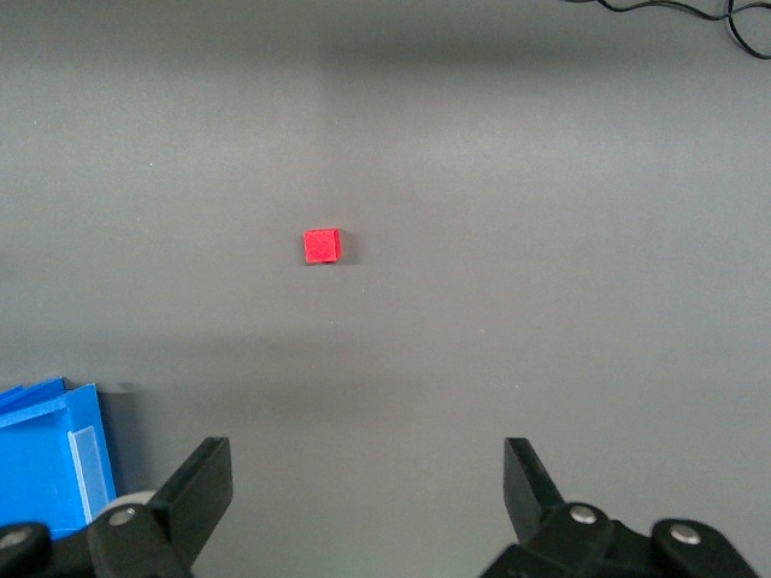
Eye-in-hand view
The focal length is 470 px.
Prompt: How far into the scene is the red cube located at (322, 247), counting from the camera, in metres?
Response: about 0.56 m

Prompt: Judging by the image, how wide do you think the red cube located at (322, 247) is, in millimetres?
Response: about 46 mm

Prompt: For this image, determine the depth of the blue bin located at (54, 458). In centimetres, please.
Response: about 63 cm

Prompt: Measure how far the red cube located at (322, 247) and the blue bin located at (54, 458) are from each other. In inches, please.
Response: about 19 in

